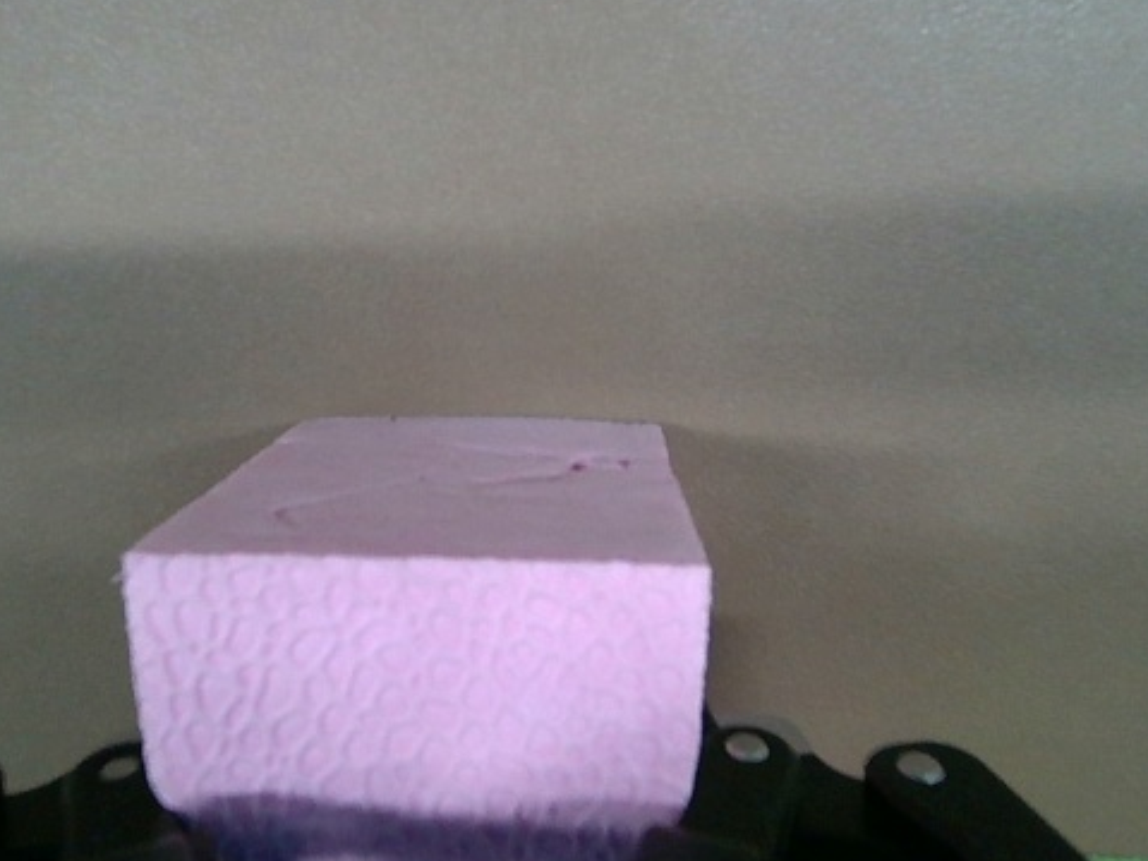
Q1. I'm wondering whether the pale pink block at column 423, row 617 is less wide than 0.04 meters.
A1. No.

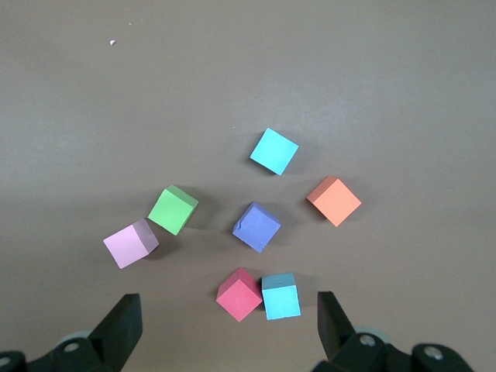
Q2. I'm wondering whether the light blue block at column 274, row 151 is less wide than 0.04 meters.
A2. No.

